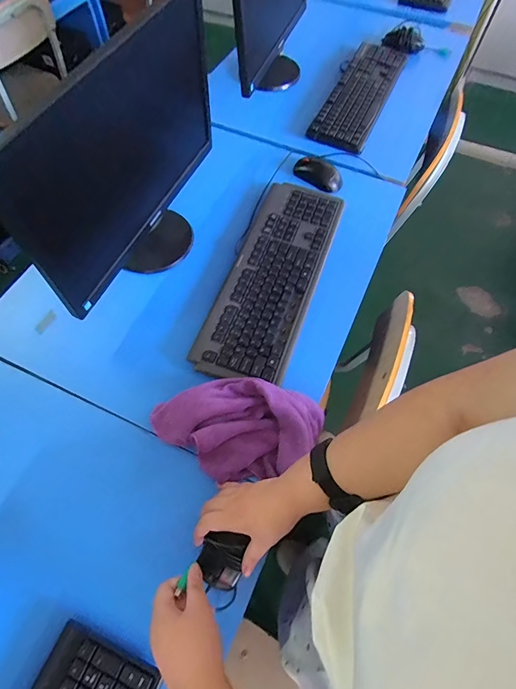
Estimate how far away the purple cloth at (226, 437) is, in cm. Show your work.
Endpoints: (153, 431), (324, 415)
Real size ≈ 25.4 cm
Apparent size = √((324 − 153)² + (431 − 415)²) = 172 px
Focal length ≈ 380 px
Distance = focal length × real size / apparent size = 380 × 25.4 / 172 = 56.1 cm
